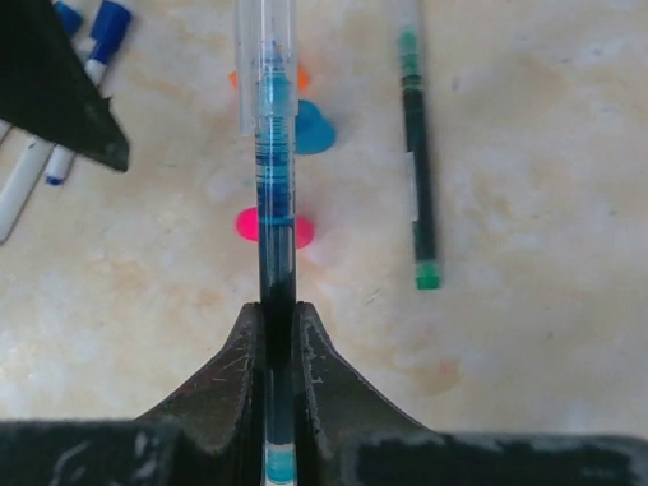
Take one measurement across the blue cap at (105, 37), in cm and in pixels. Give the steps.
Actual size ≈ 3.2 cm
Edge pixels: (96, 59), (119, 4)
Size in pixels = √((119 − 96)² + (59 − 4)²) = 60 px
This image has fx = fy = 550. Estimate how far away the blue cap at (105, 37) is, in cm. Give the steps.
Distance = focal length × actual size / size in pixels = 550 × 3.2 / 60 = 29.3 cm
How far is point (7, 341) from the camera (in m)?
0.306
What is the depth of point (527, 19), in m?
0.234
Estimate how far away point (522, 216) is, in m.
0.226
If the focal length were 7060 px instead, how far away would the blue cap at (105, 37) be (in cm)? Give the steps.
Distance = focal length × actual size / size in pixels = 7060 × 3.2 / 60 = 376.5 cm
